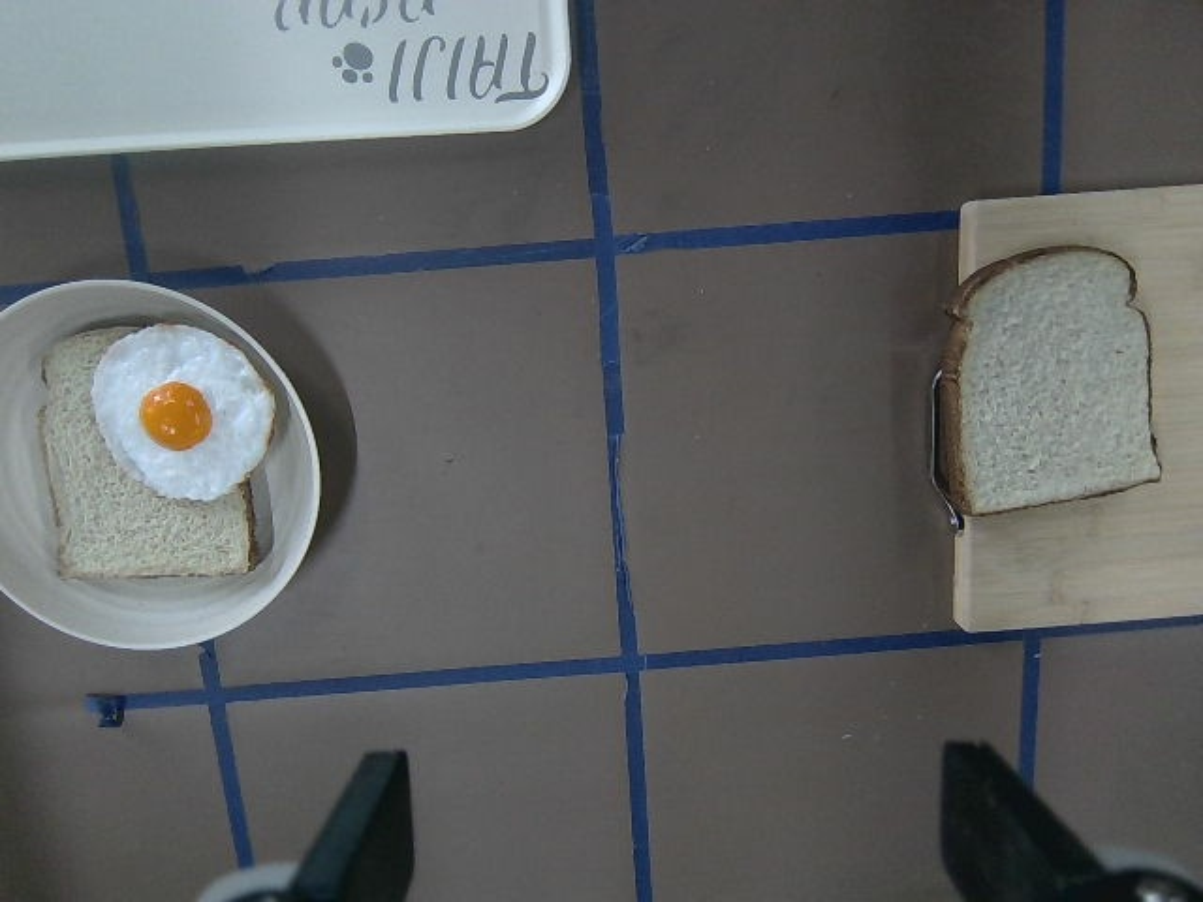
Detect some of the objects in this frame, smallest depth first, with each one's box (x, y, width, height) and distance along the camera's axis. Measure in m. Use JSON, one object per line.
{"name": "white tray", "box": [0, 0, 570, 160], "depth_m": 0.436}
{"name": "fried egg", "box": [92, 323, 182, 179], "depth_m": 0.444}
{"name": "bread slice", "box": [940, 246, 222, 269], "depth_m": 0.457}
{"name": "bread slice", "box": [41, 327, 215, 252], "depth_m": 0.469}
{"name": "white bowl", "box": [0, 280, 320, 368], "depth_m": 0.488}
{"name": "wooden cutting board", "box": [953, 186, 250, 445], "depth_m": 0.490}

